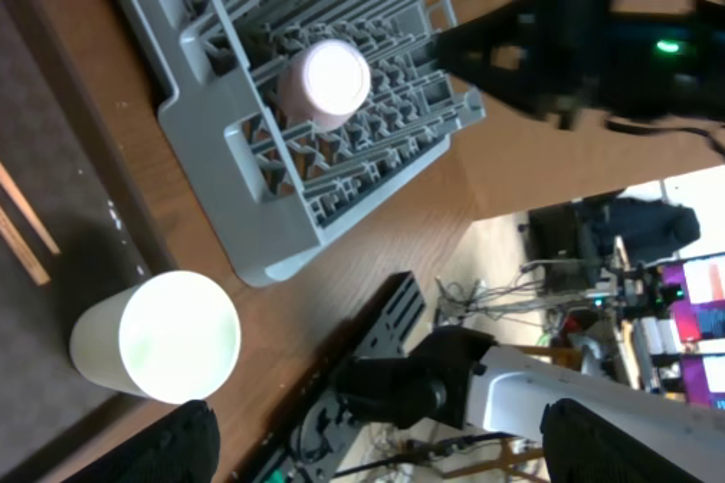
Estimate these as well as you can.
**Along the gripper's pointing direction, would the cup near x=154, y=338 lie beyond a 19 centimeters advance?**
no

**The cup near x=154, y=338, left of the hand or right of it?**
left

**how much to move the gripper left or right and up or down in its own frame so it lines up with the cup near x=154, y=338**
12.2 centimeters left and 7.9 centimeters down

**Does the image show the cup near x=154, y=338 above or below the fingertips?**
above

